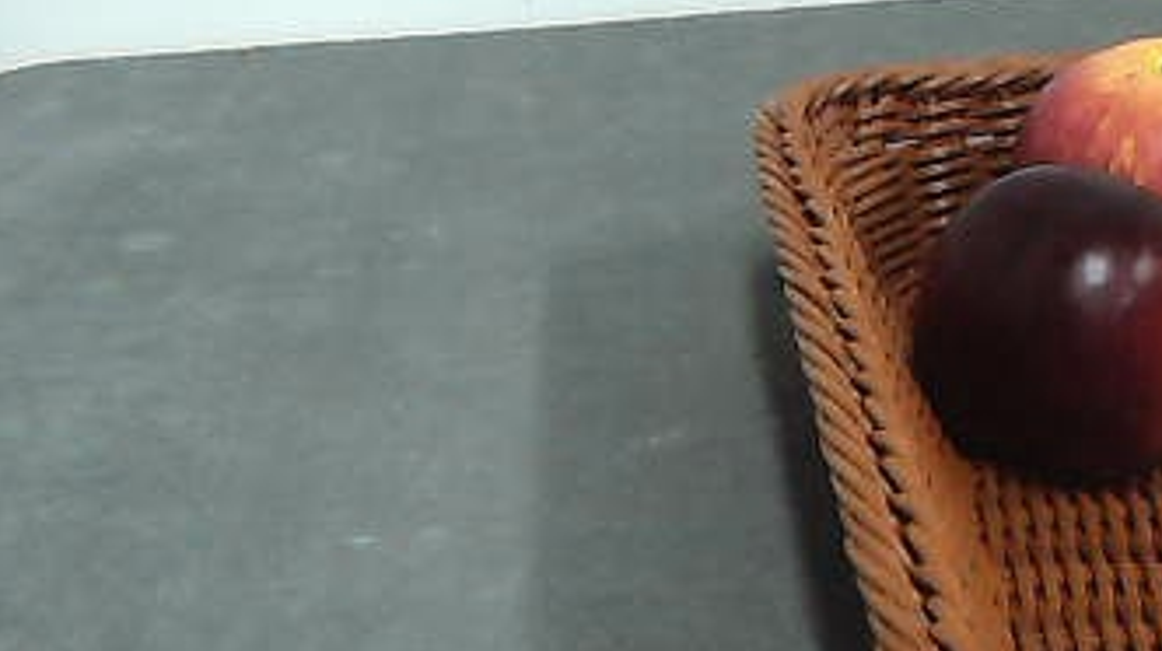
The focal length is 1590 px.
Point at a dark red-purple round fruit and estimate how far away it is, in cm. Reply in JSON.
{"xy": [1069, 351], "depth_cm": 32.4}
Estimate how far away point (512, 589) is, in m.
0.355
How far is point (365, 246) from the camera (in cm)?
52.2
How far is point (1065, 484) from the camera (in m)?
0.350
